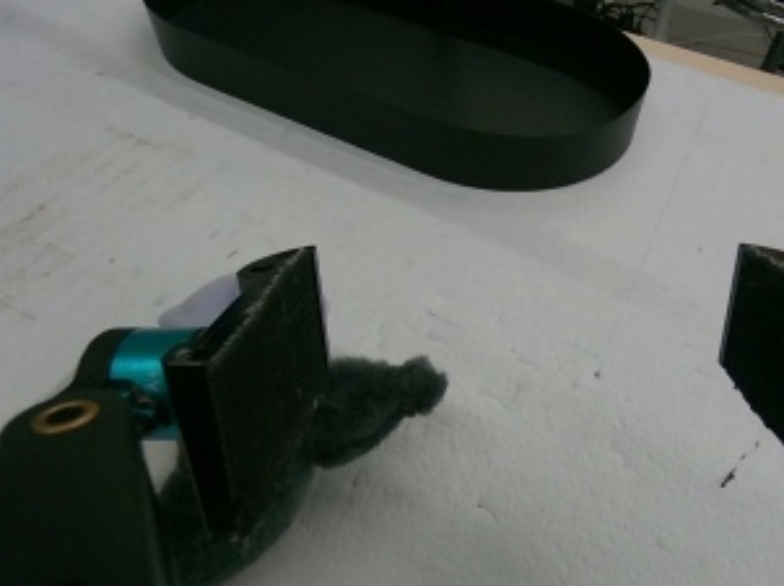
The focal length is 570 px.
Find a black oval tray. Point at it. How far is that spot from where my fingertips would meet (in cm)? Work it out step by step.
Where the fingertips would meet: at (524, 343), depth ≈ 11.2 cm
Black oval tray: at (486, 89), depth ≈ 32.2 cm
Ahead = object depth - fingertip depth = 32.2 - 11.2 = 21.0 cm
Right of the fingertips ≈ -0.5 cm
Down from the fingertips ≈ -13.3 cm
Distance = sqrt(ahead^2 + right^2 + down^2) = sqrt(21.0^2 + (-0.5)^2 + (-13.3)^2) = 24.9 cm
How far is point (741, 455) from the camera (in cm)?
18.3
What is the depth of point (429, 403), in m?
0.151
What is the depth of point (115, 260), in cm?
21.6
